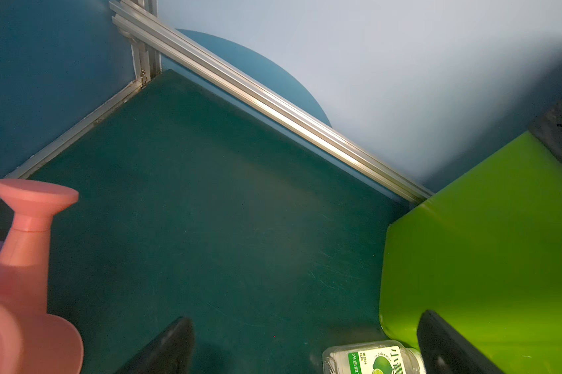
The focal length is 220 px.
Tell me the gap between the fingertips and the lime-labelled bottle at column 371, row 357. (Unit: cm) 27.2 cm
